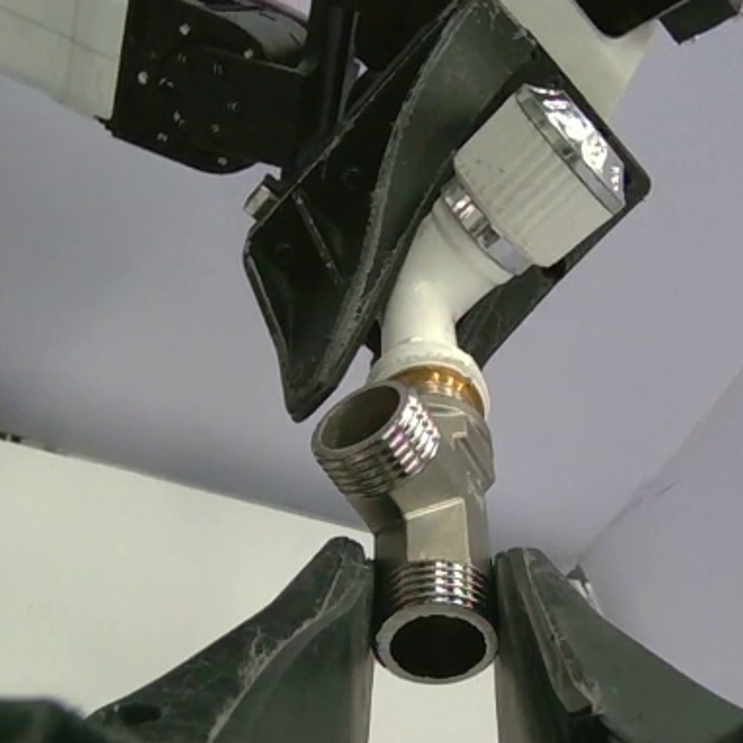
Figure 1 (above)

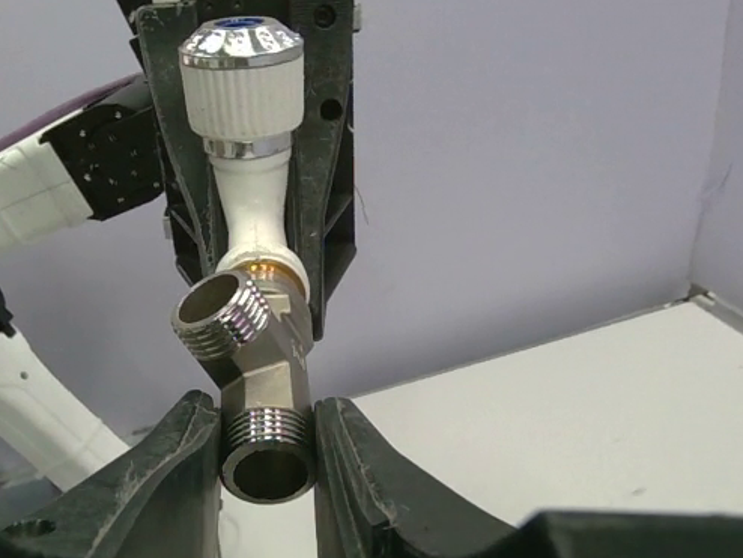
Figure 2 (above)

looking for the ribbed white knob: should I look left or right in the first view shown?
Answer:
Right.
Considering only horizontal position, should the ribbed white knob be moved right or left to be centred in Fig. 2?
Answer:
Right.
